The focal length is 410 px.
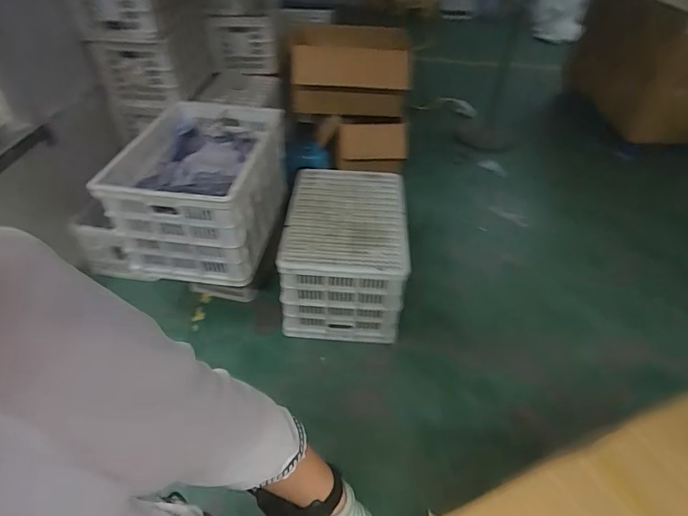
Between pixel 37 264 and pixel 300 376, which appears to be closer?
pixel 37 264

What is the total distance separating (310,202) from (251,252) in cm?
33.2

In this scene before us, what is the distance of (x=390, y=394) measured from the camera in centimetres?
160.7

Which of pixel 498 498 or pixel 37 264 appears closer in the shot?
pixel 37 264

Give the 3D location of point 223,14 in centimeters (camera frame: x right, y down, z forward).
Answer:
(-73.0, -147.5, 250.5)

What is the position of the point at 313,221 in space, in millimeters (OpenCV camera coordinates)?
(-121, -145, 1658)

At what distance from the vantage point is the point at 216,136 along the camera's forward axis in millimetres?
1848

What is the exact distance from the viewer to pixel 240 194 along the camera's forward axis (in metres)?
1.446

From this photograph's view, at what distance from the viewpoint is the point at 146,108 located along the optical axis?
202.1cm

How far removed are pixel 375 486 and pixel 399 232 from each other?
34.69 inches

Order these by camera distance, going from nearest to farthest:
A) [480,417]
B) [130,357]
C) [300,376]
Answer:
[130,357] < [480,417] < [300,376]

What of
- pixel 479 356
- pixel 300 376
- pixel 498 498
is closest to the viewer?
pixel 498 498

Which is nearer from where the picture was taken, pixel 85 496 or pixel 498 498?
pixel 85 496

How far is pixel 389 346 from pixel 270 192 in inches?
30.88

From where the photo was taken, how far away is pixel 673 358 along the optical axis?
6.233ft

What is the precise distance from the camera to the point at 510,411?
143.6 centimetres

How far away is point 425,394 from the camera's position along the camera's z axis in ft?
5.184

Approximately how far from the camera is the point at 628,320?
2.002 m

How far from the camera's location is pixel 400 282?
148.2 cm

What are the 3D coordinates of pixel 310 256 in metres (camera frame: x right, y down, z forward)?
(-0.123, -0.004, 1.508)

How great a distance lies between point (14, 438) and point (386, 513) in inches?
49.72

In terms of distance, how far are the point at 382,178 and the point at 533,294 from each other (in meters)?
1.008

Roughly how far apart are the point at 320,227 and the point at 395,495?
3.115 feet
